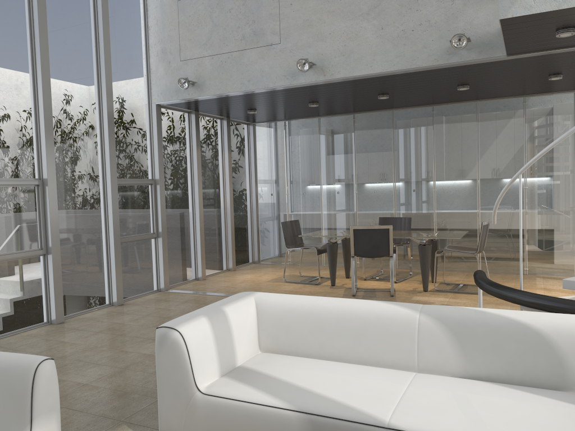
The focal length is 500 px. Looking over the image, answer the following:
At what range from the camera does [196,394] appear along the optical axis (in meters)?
2.63

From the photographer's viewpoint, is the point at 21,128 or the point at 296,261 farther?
the point at 296,261

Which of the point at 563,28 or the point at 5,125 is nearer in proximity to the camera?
the point at 563,28

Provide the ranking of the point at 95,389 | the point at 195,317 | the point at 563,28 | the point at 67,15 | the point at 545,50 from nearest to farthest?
the point at 195,317 < the point at 95,389 < the point at 563,28 < the point at 545,50 < the point at 67,15

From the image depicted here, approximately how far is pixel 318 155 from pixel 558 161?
151 inches

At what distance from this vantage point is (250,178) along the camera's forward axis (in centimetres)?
959

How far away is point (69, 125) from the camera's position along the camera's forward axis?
19.2ft

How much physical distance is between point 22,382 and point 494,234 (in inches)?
281

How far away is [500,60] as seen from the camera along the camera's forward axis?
16.9ft

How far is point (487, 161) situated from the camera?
7749 mm

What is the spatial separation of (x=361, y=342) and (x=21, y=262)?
404cm

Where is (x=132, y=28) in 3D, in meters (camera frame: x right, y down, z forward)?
(-2.12, -2.56, 6.79)

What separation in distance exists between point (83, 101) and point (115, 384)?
3703 millimetres

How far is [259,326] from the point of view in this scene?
3.25 meters

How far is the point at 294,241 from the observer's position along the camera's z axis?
786cm

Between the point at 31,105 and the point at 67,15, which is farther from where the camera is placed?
the point at 67,15

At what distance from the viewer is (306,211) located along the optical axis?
914 cm

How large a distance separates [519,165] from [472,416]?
6169mm

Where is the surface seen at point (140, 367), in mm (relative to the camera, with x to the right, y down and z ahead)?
(-1202, 1248, 4077)

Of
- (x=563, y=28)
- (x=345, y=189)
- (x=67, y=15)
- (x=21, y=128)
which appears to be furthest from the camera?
(x=345, y=189)

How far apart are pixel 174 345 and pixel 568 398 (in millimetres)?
1968

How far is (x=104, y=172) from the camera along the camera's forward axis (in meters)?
6.31

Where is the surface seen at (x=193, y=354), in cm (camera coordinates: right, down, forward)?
(-50, 75, 267)
